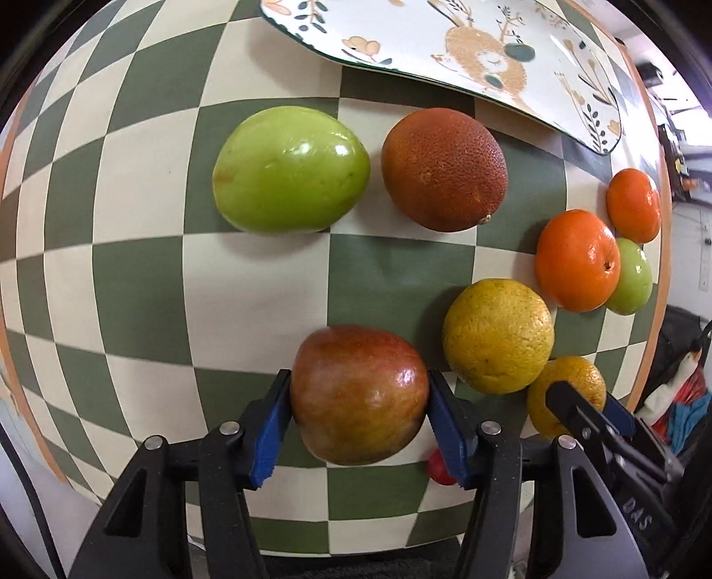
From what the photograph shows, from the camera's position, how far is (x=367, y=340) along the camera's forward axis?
3.82 inches

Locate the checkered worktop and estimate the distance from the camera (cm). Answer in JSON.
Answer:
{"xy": [142, 285], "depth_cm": 10.9}

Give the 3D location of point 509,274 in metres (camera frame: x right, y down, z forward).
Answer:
(0.080, -0.015, 0.127)

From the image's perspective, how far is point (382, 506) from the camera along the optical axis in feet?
0.50

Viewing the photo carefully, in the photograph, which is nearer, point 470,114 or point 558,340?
point 470,114

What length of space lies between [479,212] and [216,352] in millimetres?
129

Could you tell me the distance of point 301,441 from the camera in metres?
0.14

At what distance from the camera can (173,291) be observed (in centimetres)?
11.1

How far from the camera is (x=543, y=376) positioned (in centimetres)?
13.0

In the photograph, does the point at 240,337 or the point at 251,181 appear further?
the point at 240,337

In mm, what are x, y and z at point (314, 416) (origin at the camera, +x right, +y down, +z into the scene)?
(-14, 38, 84)

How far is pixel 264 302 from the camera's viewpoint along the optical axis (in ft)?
0.39

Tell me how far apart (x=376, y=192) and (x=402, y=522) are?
0.744ft

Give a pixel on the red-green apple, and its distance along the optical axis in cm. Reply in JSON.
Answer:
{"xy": [359, 394], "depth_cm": 8.3}

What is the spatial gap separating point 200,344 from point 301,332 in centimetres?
5.3

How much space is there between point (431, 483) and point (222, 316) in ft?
0.55

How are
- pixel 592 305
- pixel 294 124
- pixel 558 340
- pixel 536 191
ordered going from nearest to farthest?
pixel 294 124, pixel 592 305, pixel 536 191, pixel 558 340

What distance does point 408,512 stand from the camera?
6.21 inches

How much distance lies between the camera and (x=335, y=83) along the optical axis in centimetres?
9.9
